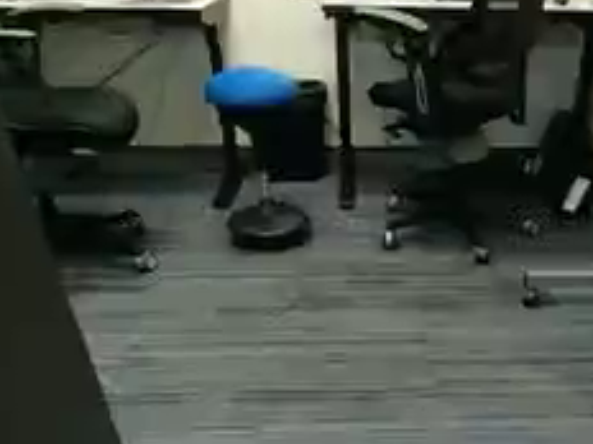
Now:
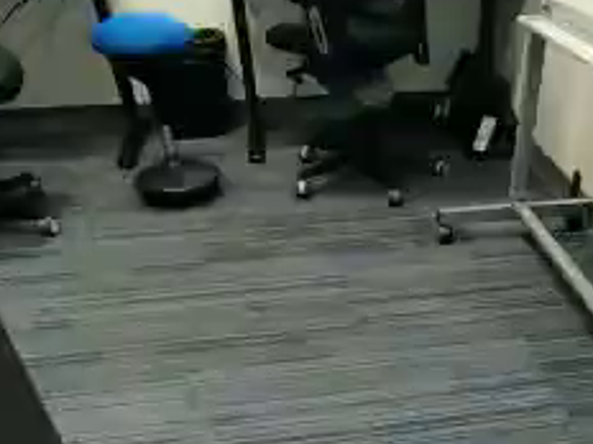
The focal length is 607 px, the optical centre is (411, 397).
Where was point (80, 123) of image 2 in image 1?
[184, 161]
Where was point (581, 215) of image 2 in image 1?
out of view
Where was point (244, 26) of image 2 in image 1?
[346, 79]
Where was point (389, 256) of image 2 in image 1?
[471, 316]
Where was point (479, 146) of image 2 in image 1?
[569, 206]
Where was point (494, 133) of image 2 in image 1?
[586, 195]
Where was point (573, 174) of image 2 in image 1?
out of view
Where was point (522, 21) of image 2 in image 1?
out of view
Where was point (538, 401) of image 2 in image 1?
out of view
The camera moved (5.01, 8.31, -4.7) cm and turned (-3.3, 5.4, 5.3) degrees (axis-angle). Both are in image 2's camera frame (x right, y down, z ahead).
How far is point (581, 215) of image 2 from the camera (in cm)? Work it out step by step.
Match in image 1: out of view, so can't triangulate
Depth ≈ 216.5 cm
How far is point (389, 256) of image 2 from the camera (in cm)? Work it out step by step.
Match in image 1: (471, 316)
Lens distortion: small
Without the rotation = (471, 316) rotated by (3.3, -5.4, -5.3) degrees = (405, 278)
Shift in y = 278 - 256 = 22 px
Pixels from centre = 278 - 397 = -119 px
Depth = (focal length * move down - pixels from centre * move ahead) / shift = (607 * 8.31 - (-119) * (-4.7)) / 22 = (5044.17 - 559.3) / 22 = 4484.87 / 22 = 203.9 cm
